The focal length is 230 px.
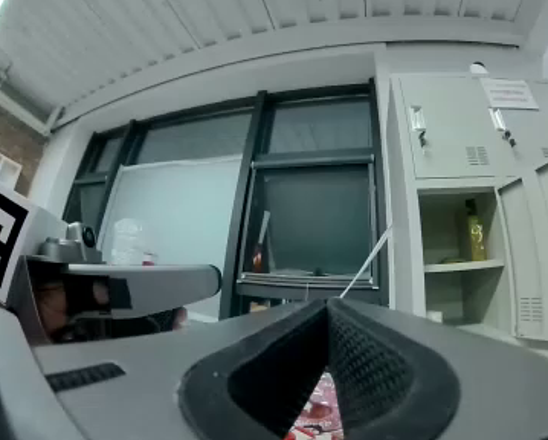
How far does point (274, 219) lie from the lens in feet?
5.620

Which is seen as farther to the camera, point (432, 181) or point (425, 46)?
point (425, 46)

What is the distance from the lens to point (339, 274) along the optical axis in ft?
4.920

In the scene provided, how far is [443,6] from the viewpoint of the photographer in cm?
93.7

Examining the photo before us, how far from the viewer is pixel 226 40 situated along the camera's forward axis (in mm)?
1723

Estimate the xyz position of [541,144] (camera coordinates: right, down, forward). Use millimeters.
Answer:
(839, -216, 400)

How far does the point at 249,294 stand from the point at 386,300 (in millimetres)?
803

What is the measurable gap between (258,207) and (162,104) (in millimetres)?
1682

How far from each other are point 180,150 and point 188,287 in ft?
7.818

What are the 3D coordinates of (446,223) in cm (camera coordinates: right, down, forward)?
(74.6, 3.8, 83.3)

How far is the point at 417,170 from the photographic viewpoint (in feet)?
1.852

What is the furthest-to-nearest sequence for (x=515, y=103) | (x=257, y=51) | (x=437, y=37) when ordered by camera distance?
(x=257, y=51)
(x=437, y=37)
(x=515, y=103)

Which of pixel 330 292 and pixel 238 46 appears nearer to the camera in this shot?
pixel 330 292

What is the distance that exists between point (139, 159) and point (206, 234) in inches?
60.10

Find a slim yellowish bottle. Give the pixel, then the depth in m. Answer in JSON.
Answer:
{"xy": [477, 231], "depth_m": 0.534}

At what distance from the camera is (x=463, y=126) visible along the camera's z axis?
530 millimetres

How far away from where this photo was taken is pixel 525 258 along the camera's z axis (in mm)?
360

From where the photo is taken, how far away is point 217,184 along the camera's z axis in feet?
6.096
